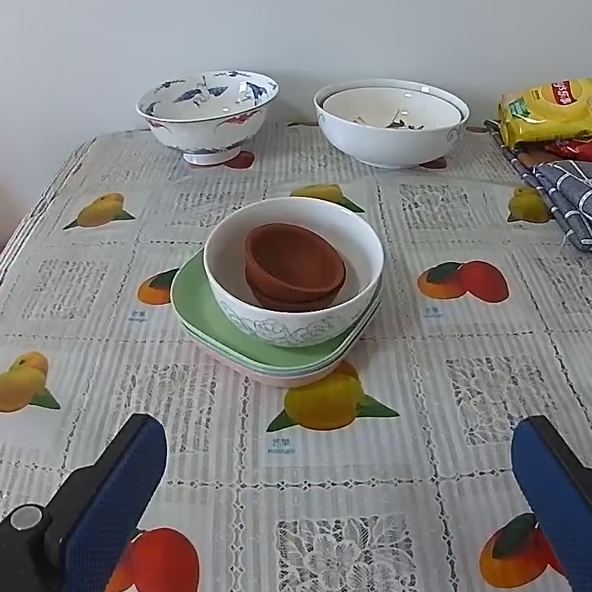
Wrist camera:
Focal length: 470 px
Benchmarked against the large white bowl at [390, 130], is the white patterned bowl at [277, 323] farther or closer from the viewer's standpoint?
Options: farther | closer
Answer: closer
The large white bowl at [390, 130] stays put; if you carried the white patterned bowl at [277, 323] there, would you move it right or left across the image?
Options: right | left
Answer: right
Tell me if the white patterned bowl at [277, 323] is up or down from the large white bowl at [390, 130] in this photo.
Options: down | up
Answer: down
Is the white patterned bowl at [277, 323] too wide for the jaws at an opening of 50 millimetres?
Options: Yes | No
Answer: Yes
